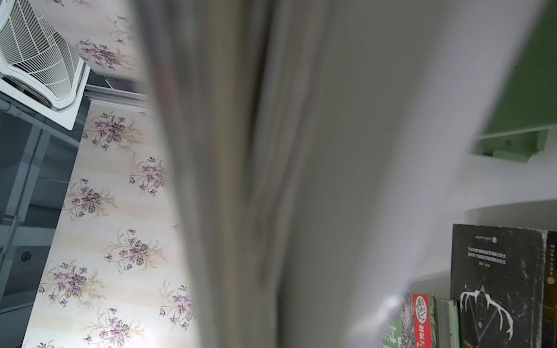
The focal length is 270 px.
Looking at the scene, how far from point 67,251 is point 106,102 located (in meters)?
0.459

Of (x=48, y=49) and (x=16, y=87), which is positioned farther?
(x=48, y=49)

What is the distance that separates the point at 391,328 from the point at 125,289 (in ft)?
2.362

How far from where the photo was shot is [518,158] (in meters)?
0.356

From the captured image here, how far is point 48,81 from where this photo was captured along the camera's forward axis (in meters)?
1.948

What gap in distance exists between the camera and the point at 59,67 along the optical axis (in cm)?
203.0

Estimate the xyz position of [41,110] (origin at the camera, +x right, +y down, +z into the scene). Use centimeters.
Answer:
(-174.6, -43.0, 193.9)

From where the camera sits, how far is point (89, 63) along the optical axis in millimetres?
845

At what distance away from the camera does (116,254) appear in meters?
0.795

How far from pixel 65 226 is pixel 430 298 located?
0.963 meters

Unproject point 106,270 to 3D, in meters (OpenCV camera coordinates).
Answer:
(-0.521, 0.273, 0.782)

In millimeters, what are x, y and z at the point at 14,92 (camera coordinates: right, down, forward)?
(-1739, -498, 1733)

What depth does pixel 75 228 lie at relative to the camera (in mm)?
800

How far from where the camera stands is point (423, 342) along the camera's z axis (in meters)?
0.402

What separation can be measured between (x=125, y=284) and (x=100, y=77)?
2.132ft

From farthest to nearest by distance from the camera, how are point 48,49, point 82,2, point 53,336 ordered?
point 48,49 > point 53,336 > point 82,2

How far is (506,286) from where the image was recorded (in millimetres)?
302

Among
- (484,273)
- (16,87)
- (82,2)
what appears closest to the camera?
(484,273)

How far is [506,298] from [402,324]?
21.2 centimetres

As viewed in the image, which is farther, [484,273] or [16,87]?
[16,87]

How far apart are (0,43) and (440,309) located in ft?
8.000

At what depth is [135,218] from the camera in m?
0.825

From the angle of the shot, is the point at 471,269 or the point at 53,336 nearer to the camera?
the point at 471,269
